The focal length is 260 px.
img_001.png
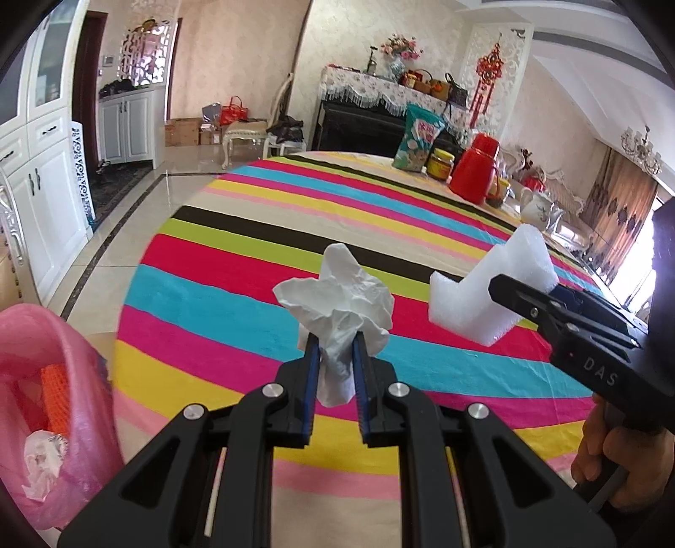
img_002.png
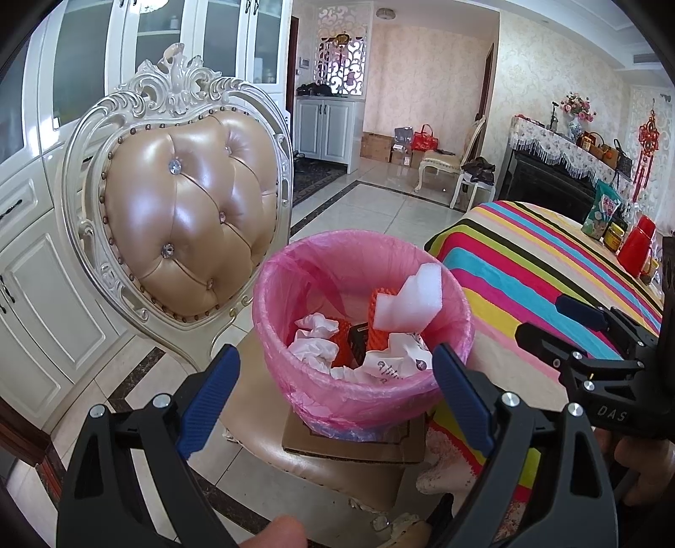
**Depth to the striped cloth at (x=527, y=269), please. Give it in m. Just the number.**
0.408

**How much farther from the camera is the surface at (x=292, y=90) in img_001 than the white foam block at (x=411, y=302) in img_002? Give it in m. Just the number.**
1.776

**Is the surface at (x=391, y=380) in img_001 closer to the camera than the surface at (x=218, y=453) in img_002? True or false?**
true

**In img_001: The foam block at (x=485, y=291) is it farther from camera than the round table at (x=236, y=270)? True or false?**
false

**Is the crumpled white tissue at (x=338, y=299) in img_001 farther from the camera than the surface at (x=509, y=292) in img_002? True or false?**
false

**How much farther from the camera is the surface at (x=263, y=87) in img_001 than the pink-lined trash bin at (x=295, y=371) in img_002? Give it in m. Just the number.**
2.707

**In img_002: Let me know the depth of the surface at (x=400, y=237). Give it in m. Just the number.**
1.962

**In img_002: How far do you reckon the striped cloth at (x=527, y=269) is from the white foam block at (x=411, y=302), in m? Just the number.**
0.321

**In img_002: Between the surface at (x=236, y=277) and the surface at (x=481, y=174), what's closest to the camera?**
surface at (x=236, y=277)

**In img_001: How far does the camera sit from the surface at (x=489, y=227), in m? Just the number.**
0.615

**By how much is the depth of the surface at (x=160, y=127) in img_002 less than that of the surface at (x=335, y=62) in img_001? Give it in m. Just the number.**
1.591

